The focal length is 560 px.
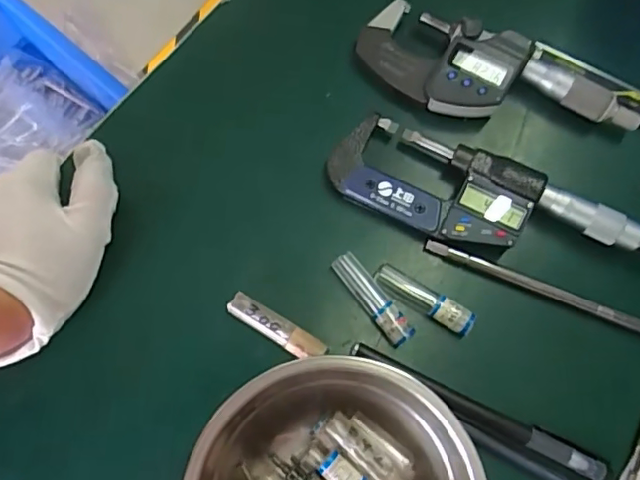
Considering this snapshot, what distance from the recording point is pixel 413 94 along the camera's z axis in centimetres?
33.1

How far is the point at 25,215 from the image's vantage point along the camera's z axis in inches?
11.19

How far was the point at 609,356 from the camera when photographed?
29.8 cm

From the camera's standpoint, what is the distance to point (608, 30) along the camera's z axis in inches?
15.01

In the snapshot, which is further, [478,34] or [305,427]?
[478,34]

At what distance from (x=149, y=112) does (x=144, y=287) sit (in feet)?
0.339

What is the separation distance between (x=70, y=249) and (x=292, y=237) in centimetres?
11.6

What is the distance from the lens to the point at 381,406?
0.273m

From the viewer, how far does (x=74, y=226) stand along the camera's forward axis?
0.288 meters

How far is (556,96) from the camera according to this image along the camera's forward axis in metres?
0.326

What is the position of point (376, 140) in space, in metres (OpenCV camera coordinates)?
(0.033, -0.058, 0.328)

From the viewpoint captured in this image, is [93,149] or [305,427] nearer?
[305,427]

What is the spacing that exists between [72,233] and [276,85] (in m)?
0.143

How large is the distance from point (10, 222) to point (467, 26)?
266 millimetres

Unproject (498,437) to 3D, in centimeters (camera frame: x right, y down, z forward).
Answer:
(9.2, 10.2, 28.7)

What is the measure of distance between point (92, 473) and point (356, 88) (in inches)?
10.24

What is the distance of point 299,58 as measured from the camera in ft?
1.111

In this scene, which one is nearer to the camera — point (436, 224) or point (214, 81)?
point (436, 224)

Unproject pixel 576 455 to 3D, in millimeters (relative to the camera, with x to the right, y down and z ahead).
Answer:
(129, 109, 281)

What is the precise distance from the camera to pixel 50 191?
0.296m

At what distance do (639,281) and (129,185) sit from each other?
29.0cm
